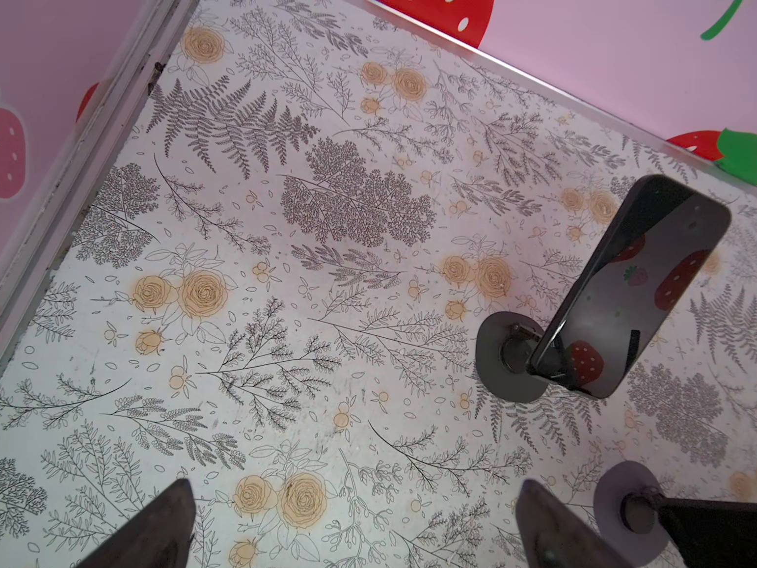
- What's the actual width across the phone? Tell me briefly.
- About 7.0 centimeters across.
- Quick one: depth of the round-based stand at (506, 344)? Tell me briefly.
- 31.5 centimeters from the camera.
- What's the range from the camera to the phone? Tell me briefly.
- Looks like 21.7 centimeters.
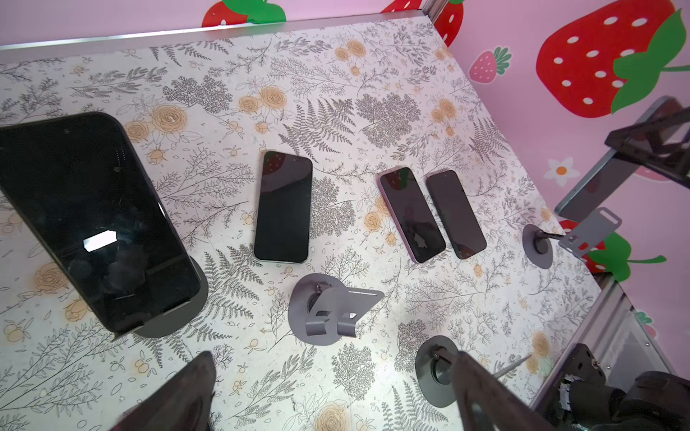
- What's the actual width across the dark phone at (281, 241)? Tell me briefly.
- About 6.7 centimeters across.
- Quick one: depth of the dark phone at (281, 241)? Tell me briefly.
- 30.7 centimeters from the camera.
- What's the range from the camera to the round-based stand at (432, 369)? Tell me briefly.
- Looks like 33.2 centimeters.
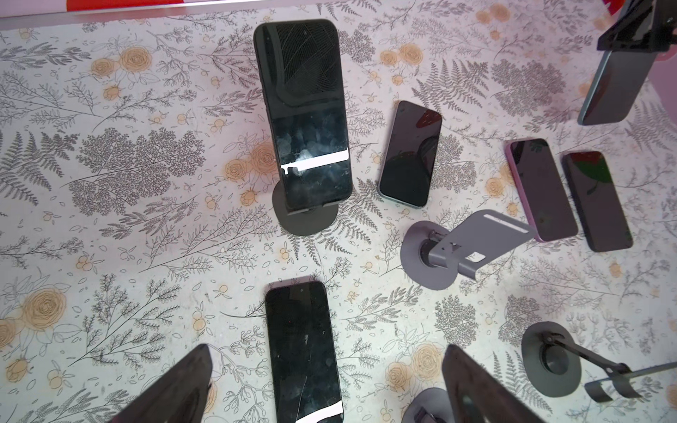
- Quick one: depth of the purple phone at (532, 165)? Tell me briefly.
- 34.4 centimeters from the camera.
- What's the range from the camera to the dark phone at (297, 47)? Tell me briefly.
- Looks like 19.2 centimeters.
